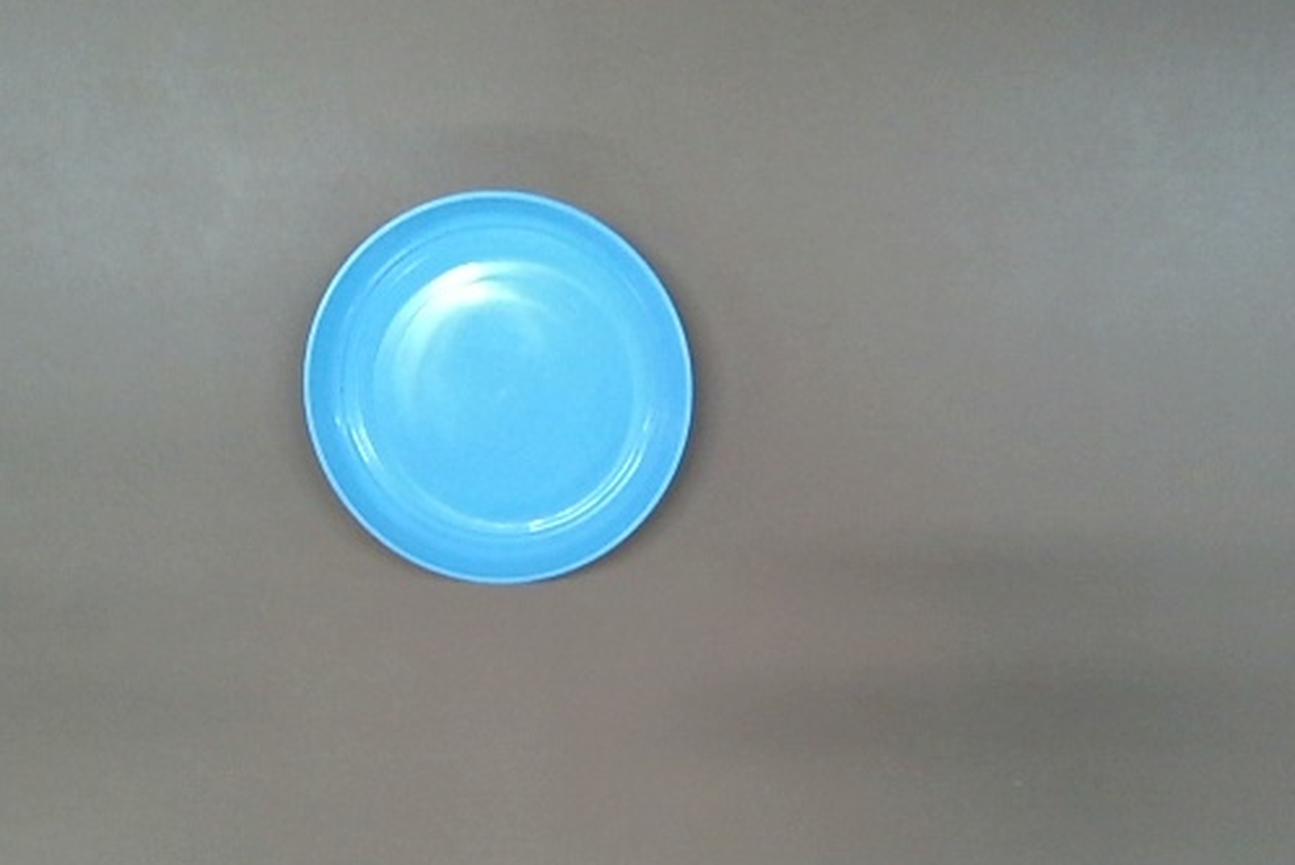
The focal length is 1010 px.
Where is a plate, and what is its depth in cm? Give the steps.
Location: (496, 370)
Opposite edges: (498, 193), (498, 583)
Size in the image = 583 - 193 = 390 px
Physical size ≈ 20.1 cm
Distance = focal length * physical size / size in the image = 1010 * 20.1 / 390 = 52.1 cm
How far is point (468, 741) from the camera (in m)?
0.583
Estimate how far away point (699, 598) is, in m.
0.564
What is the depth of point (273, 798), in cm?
59.2
